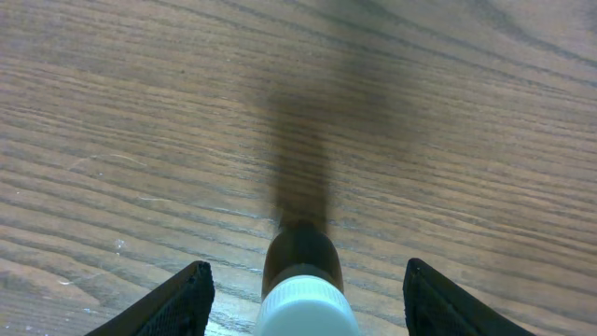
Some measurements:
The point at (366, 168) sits 0.197 metres from the camera.
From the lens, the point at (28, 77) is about 0.196 metres away.
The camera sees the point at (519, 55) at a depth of 0.208 metres.
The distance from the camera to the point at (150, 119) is 0.196 metres.
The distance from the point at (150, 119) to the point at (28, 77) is 0.085 metres.
